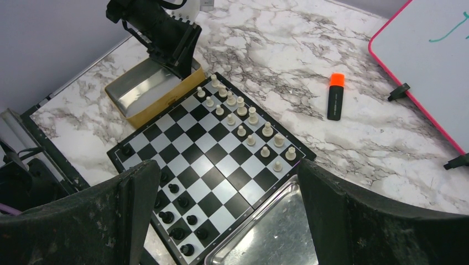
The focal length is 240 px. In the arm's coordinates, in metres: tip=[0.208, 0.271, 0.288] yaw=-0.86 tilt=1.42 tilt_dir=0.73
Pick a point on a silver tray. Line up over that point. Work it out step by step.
Silver tray: at (271, 240)
Going straight down, the gripper lands at: (253, 233)
Offset right in the image ≈ 0.028 m
Offset up in the image ≈ -0.011 m
Image right, in the arm's axes = (cos(yaw), sin(yaw)) = (cos(-0.86), sin(-0.86)) = (0.652, -0.758)
Image up, in the arm's axes = (-sin(yaw), cos(yaw)) = (0.758, 0.652)
Move = offset right × image right + offset up × image up = 0.028 × (0.652, -0.758) + (-0.011) × (0.758, 0.652) = (0.010, -0.028) m
New position = tip + move = (0.208, 0.271) + (0.010, -0.028) = (0.218, 0.243) m
Distance to move = √(0.010² + (-0.028)²) = 0.030 m
Lined up before moving (within 0.02 m)? 0.030 ≥ 0.02, so no
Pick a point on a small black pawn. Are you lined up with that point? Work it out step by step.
Small black pawn: at (191, 218)
Going straight down, the gripper lands at: (253, 233)
Offset right in the image ≈ -0.096 m
Offset up in the image ≈ 0.022 m
Image right, in the arm's axes = (cos(yaw), sin(yaw)) = (cos(-0.86), sin(-0.86)) = (0.652, -0.758)
Image up, in the arm's axes = (-sin(yaw), cos(yaw)) = (0.758, 0.652)
Move = offset right × image right + offset up × image up = -0.096 × (0.652, -0.758) + 0.022 × (0.758, 0.652) = (-0.046, 0.087) m
New position = tip + move = (0.208, 0.271) + (-0.046, 0.087) = (0.162, 0.358) m
Distance to move = √((-0.046)² + 0.087²) = 0.098 m
Lined up (within 0.02 m)? 0.098 ≥ 0.02, so no
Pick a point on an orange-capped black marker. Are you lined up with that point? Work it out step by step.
Orange-capped black marker: at (336, 85)
Going straight down, the gripper lands at: (253, 233)
Offset right in the image ≈ 0.178 m
Offset up in the image ≈ 0.265 m
Image right, in the arm's axes = (cos(yaw), sin(yaw)) = (cos(-0.86), sin(-0.86)) = (0.652, -0.758)
Image up, in the arm's axes = (-sin(yaw), cos(yaw)) = (0.758, 0.652)
Move = offset right × image right + offset up × image up = 0.178 × (0.652, -0.758) + 0.265 × (0.758, 0.652) = (0.317, 0.038) m
New position = tip + move = (0.208, 0.271) + (0.317, 0.038) = (0.525, 0.309) m
Distance to move = √(0.317² + 0.038²) = 0.319 m
Lined up (within 0.02 m)? 0.319 ≥ 0.02, so no
